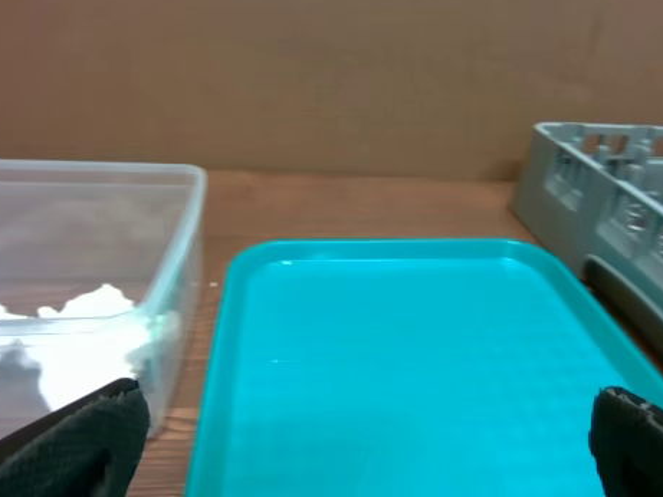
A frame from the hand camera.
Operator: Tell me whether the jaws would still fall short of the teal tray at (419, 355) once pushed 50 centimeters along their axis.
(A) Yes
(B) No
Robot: B
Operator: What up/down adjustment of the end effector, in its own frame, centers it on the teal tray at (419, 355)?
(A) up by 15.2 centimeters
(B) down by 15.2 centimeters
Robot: B
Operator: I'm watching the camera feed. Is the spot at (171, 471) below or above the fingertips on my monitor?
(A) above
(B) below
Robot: B
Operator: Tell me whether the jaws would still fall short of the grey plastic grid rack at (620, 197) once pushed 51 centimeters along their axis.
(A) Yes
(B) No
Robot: B
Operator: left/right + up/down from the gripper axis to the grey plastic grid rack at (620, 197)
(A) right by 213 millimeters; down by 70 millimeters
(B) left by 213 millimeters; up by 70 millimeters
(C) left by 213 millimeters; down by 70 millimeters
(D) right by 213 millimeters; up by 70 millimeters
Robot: A
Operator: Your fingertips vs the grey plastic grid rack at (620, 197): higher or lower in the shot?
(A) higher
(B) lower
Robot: B
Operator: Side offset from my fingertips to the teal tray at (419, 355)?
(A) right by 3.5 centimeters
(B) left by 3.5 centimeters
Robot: A
